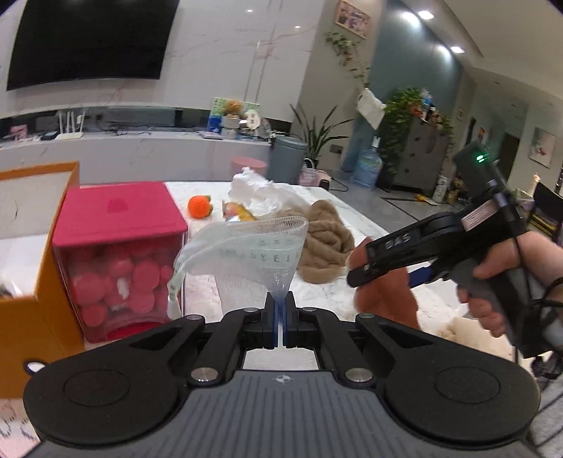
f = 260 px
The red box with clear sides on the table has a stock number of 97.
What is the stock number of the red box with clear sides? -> 97
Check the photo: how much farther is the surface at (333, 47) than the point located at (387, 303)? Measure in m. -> It's 1.620 m farther away.
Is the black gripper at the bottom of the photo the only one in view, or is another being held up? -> Another black gripper device is being held up by a hand on the right.
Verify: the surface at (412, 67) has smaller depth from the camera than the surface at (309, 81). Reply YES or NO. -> NO
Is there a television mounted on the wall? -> Yes, a dark television is mounted on the wall at the upper left.
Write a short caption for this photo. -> Robot gripper over a cluttered white table
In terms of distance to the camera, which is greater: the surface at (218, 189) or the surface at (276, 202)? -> That's the surface at (218, 189).
